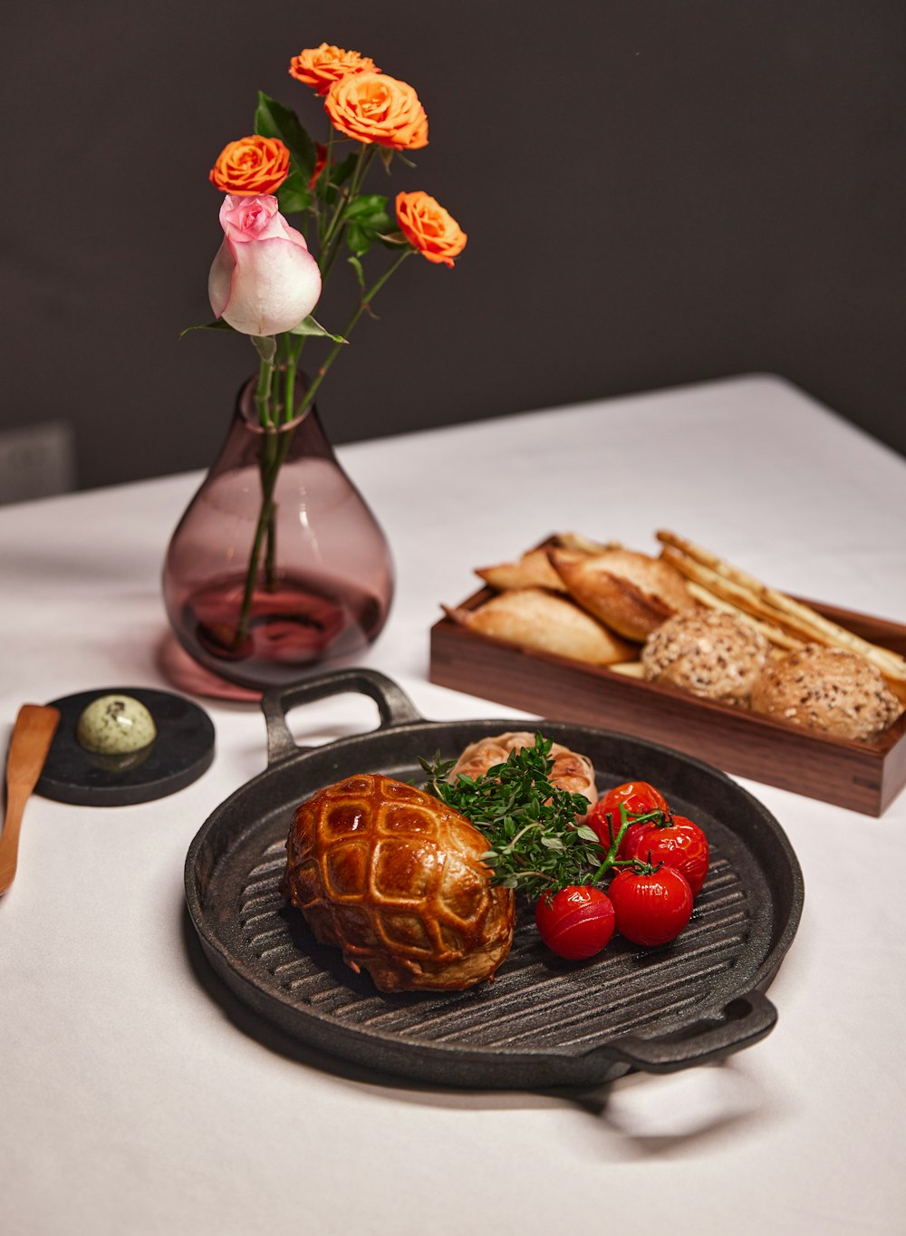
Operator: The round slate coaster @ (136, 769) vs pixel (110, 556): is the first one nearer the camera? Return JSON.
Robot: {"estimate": true}
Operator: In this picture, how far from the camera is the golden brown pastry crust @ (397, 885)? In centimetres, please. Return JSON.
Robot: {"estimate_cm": 88.3}
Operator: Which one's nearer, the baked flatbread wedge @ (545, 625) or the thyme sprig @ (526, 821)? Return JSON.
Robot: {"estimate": "thyme sprig"}
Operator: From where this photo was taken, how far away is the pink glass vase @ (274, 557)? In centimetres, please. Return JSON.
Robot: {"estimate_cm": 111.4}
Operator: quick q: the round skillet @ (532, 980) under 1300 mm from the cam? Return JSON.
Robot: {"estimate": true}
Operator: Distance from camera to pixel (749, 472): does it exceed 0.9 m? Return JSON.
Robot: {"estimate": true}
